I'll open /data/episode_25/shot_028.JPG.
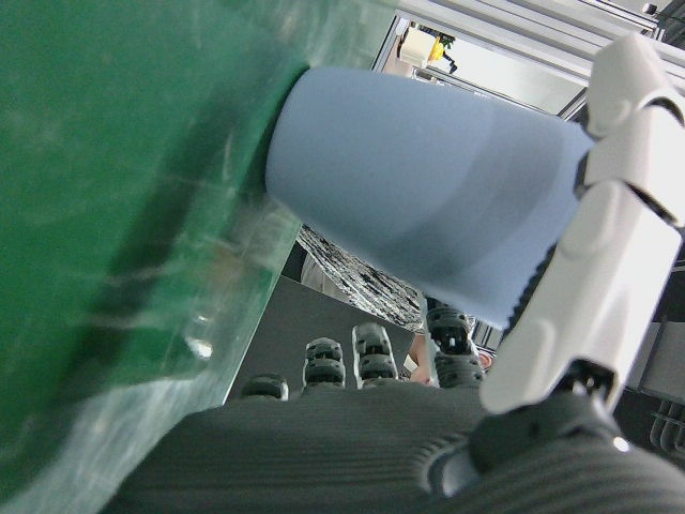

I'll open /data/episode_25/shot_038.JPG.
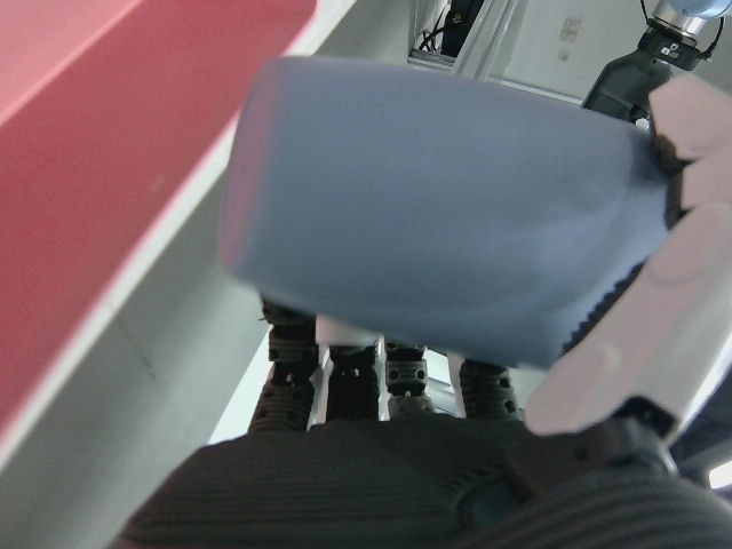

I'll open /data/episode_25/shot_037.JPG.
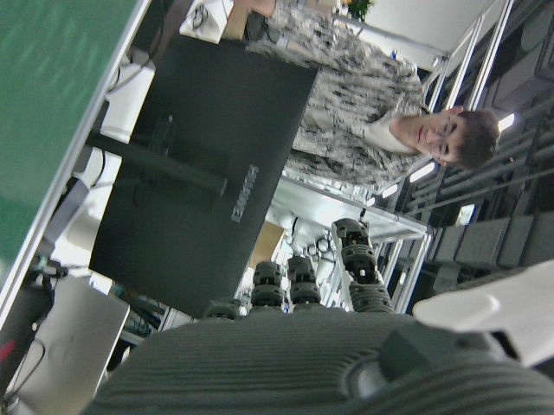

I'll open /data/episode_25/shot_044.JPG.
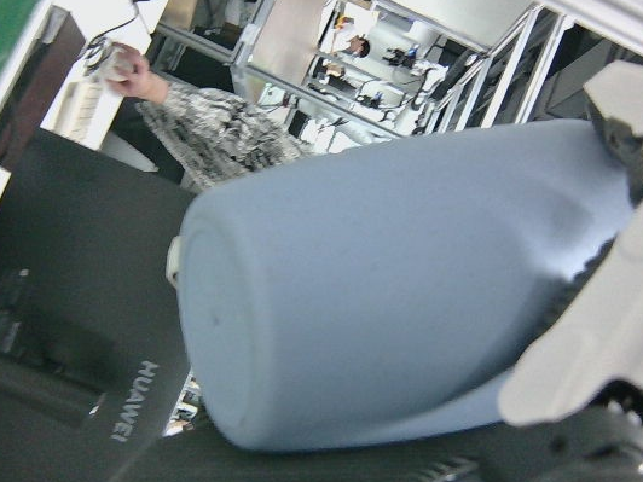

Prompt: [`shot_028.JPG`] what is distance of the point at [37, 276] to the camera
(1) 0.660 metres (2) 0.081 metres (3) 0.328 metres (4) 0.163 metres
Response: 2

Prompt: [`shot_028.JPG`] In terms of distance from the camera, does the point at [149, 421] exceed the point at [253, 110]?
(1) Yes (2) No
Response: 1

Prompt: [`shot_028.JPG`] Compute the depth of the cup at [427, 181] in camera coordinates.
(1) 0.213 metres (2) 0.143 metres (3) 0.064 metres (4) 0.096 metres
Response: 2

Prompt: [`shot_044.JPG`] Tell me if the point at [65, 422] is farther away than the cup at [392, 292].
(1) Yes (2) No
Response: 1

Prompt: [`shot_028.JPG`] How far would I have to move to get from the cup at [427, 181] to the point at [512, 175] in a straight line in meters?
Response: 0.023 metres

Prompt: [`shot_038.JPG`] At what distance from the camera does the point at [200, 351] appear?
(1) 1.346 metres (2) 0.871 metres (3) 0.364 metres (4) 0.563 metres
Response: 4

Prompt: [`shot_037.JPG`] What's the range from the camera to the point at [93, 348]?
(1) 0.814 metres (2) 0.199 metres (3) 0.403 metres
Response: 1

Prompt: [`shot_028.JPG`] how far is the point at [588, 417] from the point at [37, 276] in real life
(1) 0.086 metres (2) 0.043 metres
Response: 1

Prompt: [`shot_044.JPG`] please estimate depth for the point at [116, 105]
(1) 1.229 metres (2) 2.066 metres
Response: 1

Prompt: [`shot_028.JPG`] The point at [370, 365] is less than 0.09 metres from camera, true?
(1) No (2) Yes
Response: 1

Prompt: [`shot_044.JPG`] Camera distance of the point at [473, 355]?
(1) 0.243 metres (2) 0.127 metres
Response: 2

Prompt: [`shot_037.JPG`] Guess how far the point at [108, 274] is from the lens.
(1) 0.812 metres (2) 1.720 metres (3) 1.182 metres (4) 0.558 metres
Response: 1

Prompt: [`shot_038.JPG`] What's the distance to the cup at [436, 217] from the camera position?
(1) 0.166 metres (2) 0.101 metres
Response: 2

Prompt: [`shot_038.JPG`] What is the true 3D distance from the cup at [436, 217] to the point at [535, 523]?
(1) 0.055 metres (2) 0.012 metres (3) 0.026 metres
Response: 1

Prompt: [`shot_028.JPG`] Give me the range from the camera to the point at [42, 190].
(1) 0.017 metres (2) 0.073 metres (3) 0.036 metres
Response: 2

